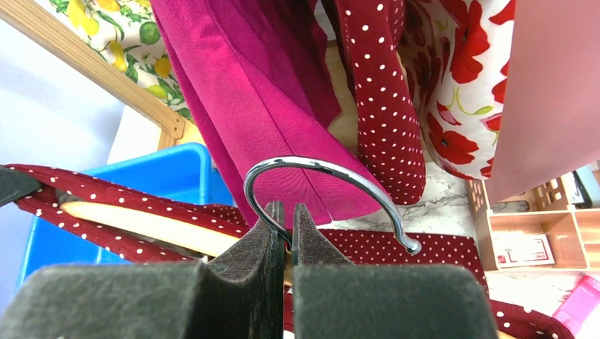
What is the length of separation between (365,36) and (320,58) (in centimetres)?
32.9

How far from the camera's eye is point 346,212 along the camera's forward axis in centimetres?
28.7

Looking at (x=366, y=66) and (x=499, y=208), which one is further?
(x=499, y=208)

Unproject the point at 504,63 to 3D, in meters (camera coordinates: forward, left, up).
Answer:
(0.189, -0.127, 0.067)

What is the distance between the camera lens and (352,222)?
500 mm

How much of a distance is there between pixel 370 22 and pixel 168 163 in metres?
0.465

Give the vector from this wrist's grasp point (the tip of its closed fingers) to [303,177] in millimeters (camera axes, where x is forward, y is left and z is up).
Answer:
(109, -6, 14)

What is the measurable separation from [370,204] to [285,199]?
3.02 inches

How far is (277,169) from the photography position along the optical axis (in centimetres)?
25.2

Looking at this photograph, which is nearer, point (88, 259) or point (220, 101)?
point (220, 101)

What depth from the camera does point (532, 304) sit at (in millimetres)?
390

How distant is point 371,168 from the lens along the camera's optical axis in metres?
0.293

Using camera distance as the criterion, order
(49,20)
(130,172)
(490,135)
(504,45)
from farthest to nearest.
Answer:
1. (130,172)
2. (49,20)
3. (490,135)
4. (504,45)

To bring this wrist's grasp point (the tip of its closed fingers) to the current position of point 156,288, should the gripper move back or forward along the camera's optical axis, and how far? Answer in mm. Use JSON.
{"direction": "back", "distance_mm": 117}

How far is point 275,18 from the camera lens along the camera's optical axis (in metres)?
0.303

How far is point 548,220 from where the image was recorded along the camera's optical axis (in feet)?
1.236

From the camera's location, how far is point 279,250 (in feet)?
0.302

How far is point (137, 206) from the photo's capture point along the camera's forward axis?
8.17 inches

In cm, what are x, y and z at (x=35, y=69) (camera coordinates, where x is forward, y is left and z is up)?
(64.3, 56.6, 21.6)

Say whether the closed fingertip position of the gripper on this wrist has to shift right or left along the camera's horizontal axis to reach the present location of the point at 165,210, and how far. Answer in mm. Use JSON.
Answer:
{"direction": "left", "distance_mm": 89}

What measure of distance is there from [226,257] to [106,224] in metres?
0.169

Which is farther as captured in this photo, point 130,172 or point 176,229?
point 130,172

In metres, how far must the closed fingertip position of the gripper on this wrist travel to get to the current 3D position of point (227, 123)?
0.106

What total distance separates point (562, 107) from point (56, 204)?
17.34 inches

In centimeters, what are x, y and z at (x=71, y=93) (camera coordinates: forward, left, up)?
(71.2, 54.0, 18.3)

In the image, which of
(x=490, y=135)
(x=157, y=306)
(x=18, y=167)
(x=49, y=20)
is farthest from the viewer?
(x=49, y=20)

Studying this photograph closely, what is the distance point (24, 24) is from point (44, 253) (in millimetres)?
402
